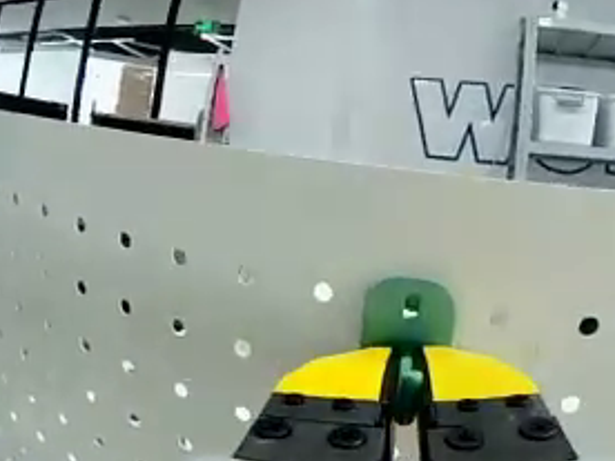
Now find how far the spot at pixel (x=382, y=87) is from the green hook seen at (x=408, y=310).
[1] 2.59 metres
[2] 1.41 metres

1

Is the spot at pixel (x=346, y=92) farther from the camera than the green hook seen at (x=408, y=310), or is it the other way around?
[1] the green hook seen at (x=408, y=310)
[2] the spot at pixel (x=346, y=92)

2

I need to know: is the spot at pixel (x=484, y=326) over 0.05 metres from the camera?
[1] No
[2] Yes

2

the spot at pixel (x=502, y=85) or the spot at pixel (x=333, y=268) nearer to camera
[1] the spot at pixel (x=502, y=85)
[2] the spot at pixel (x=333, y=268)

2

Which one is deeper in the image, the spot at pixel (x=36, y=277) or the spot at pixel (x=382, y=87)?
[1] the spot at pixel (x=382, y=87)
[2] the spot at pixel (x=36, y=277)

1

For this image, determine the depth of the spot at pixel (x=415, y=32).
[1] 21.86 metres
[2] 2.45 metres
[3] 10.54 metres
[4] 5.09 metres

2

